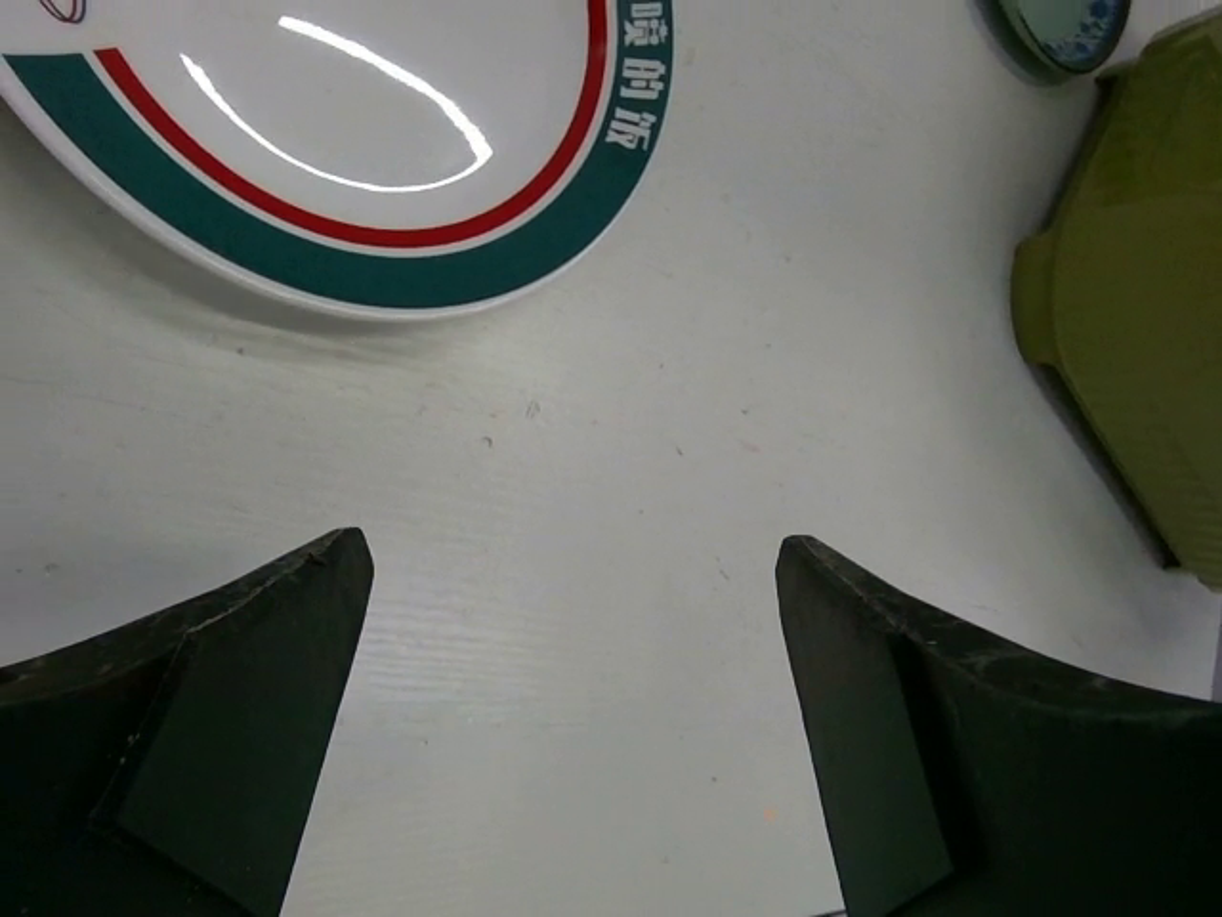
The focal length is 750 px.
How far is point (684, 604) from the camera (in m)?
0.298
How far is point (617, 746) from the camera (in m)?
0.285
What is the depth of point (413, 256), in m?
0.220
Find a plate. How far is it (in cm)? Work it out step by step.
Location: (358, 157)
Edges: (60, 158), (650, 158)
Apparent size = 650 - 60 = 590 px
Actual size: about 16.4 cm
Distance = focal length * actual size / apparent size = 750 * 16.4 / 590 = 20.8 cm
